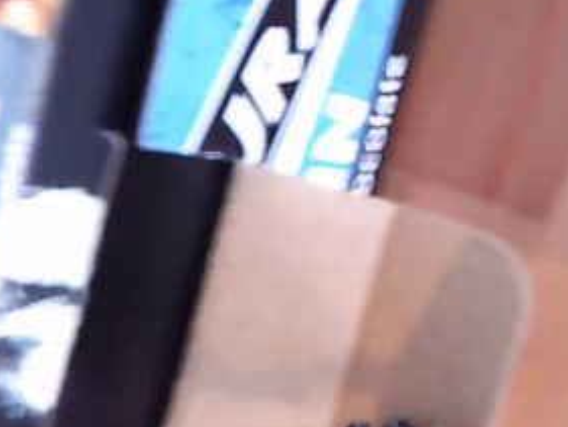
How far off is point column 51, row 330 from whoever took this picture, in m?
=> 0.114 m.
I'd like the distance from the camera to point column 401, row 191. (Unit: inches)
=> 7.5 in.
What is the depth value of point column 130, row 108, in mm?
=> 113 mm.
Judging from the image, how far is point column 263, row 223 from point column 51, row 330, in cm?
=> 3.5 cm.
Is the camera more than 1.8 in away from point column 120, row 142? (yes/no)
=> Yes.
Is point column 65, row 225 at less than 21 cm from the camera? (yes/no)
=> Yes.
